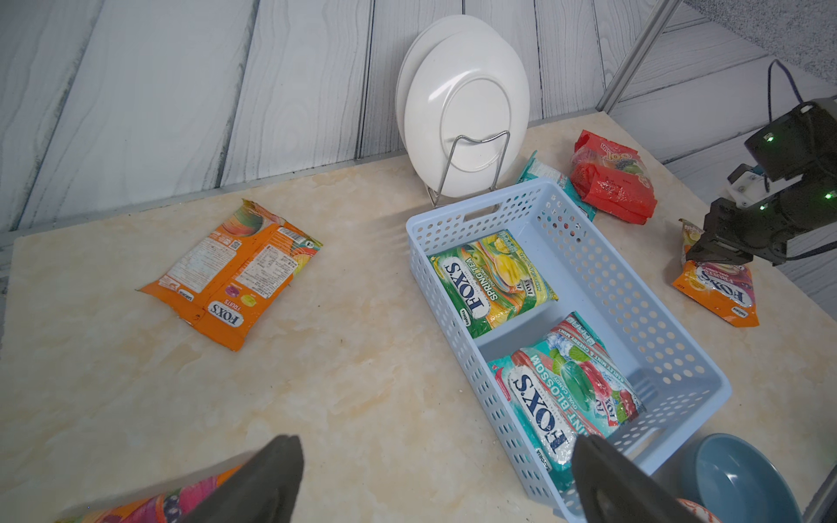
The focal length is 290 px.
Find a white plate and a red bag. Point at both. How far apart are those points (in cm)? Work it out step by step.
White plate: at (469, 89), depth ≈ 36.9 cm
Red bag: at (611, 182), depth ≈ 49.9 cm
Offset in the image plane ≈ 27.0 cm
Depth offset = 49.9 - 36.9 = 13.0 cm
Total distance = sqrt(offset in the image plane^2 + depth offset^2) = sqrt(27.0^2 + 13.0^2) = 30.0 cm
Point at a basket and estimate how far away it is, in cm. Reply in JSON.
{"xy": [681, 385], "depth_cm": 36.4}
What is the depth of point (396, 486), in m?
0.30
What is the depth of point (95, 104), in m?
0.32
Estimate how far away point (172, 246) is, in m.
0.38
